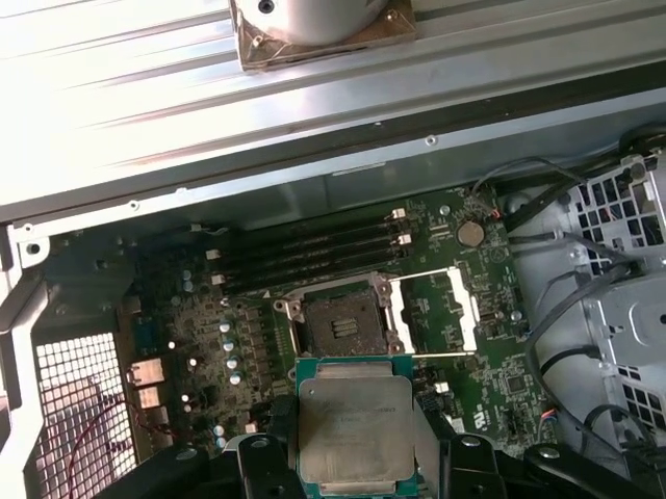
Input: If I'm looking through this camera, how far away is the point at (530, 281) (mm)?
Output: 341 millimeters
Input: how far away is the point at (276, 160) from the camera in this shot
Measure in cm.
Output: 18.7 centimeters
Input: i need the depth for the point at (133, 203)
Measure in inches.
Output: 7.3 inches
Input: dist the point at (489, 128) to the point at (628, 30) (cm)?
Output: 28.2 centimeters
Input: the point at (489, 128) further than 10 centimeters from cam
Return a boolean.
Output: true
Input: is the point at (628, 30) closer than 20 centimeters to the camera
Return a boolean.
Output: false
